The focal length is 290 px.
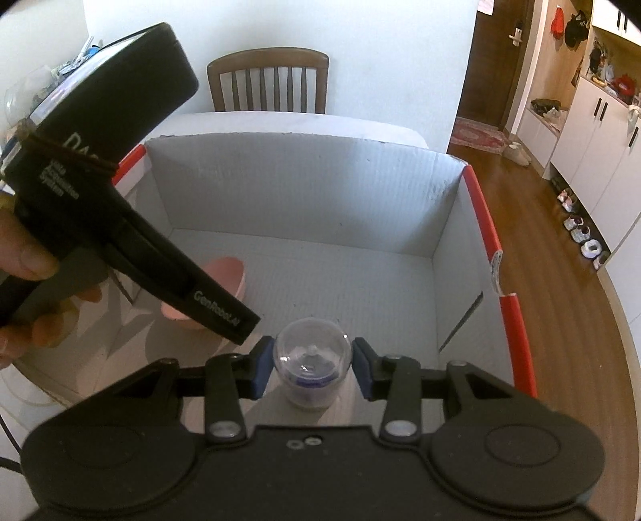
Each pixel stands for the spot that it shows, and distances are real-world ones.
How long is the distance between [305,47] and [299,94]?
0.207m

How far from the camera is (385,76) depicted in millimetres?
933

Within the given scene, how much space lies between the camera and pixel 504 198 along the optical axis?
1621mm

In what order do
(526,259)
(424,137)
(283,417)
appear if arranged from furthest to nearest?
(526,259) → (424,137) → (283,417)

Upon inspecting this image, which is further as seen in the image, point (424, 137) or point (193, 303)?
point (424, 137)

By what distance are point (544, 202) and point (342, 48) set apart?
1770 millimetres

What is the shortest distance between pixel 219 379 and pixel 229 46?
1255 mm

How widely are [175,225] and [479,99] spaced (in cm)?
293.9

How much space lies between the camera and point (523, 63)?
166.3 centimetres

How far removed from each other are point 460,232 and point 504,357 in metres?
0.112

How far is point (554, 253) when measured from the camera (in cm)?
132.9

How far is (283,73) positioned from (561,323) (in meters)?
1.651

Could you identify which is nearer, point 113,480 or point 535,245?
point 113,480

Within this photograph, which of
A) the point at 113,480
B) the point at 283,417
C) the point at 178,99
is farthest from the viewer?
the point at 283,417

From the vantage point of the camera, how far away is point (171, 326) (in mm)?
229

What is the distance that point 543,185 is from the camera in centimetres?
178.2

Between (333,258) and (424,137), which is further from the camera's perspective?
(424,137)

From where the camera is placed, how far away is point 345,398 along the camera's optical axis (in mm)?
197

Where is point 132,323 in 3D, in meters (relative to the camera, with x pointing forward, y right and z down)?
(0.228, -0.162, 0.044)

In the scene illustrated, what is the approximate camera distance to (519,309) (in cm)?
11.7

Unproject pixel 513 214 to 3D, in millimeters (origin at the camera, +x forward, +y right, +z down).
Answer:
(1529, 1242, -371)

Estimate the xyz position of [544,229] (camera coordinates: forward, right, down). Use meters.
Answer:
(1.449, 1.450, -0.277)

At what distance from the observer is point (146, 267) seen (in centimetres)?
10.4
